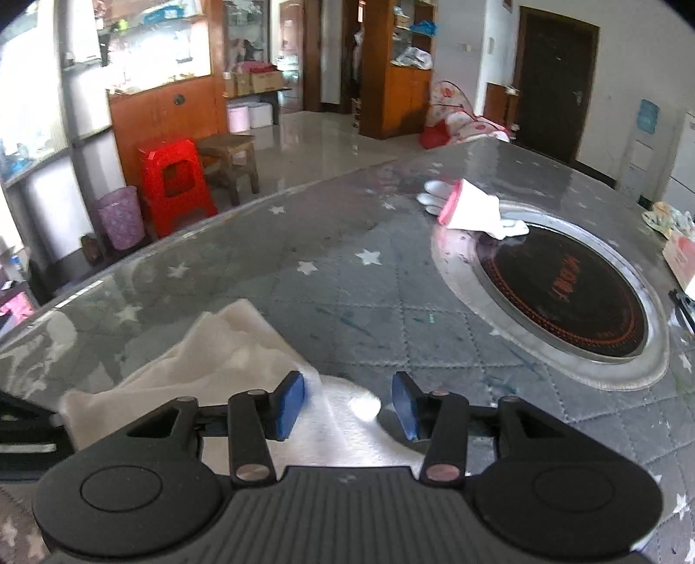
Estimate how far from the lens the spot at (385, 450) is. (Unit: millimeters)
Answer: 142
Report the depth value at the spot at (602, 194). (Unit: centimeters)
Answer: 53.6
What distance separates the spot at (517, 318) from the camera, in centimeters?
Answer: 24.6
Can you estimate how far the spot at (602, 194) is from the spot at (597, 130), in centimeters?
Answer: 373.5
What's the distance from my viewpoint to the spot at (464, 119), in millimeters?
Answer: 2684
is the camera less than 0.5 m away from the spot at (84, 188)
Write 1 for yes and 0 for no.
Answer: 0
